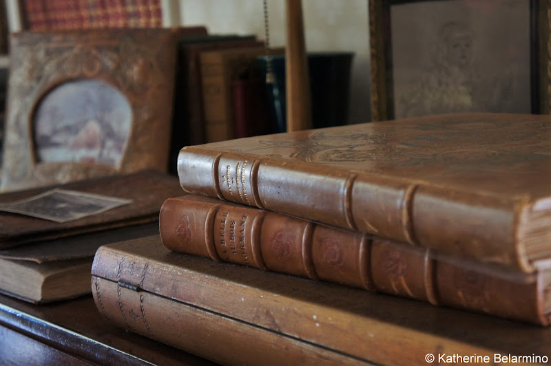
In this image, the depth of the small old photograph @ [82, 124] is roughly 139 centimetres.
From the small old photograph @ [82, 124] to the book spine ribbing @ [341, 259] it is 75 centimetres.
From the camera's viewpoint, the farther of pixel [12, 275] and the book spine ribbing @ [341, 259] is pixel [12, 275].
